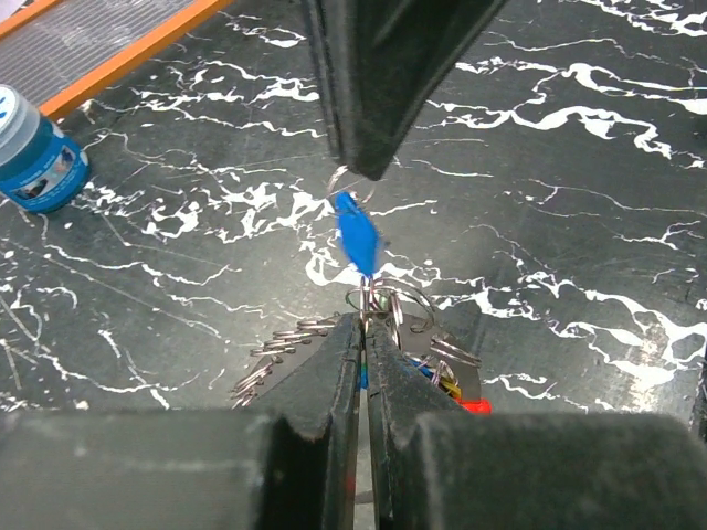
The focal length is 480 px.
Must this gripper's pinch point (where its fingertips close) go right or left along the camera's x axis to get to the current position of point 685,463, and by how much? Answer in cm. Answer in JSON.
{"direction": "right", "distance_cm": 1.9}

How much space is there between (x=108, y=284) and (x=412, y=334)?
25.2 centimetres

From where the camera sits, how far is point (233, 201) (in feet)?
1.102

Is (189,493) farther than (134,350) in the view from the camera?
No

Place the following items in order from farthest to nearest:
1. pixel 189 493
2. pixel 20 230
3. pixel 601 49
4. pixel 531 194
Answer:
1. pixel 20 230
2. pixel 601 49
3. pixel 531 194
4. pixel 189 493

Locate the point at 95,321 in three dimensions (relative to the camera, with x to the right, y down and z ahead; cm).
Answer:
(-16.8, 3.7, 31.4)

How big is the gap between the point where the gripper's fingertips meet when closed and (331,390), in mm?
63

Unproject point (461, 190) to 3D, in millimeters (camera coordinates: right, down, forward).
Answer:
(68, -47, 297)

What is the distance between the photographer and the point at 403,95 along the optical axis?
0.435 feet

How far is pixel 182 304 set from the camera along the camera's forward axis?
30.5cm

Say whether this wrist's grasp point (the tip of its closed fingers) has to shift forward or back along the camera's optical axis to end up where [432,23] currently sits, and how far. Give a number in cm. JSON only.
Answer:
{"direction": "back", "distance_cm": 2.1}

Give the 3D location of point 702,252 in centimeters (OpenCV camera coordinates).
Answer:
(18.5, -0.7, 24.5)

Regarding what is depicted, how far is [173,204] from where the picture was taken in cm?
34.7

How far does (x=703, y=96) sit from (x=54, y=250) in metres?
0.452

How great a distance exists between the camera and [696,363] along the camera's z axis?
22.0cm

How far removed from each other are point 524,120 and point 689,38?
0.129 meters

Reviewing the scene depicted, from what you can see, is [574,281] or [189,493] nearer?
[189,493]

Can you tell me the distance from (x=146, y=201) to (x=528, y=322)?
278 mm

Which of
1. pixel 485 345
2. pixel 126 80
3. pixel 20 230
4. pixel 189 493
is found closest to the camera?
pixel 189 493

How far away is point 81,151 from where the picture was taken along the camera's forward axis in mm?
381

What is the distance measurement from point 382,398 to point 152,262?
0.928ft

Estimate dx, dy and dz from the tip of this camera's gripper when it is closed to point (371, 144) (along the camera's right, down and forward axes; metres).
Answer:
(0.002, -0.053, -0.016)

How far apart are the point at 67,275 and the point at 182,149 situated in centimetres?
12.3

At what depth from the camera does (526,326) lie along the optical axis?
0.248 m

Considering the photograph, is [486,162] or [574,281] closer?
[574,281]

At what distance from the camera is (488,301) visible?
0.259m

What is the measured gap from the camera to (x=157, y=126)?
1.290ft
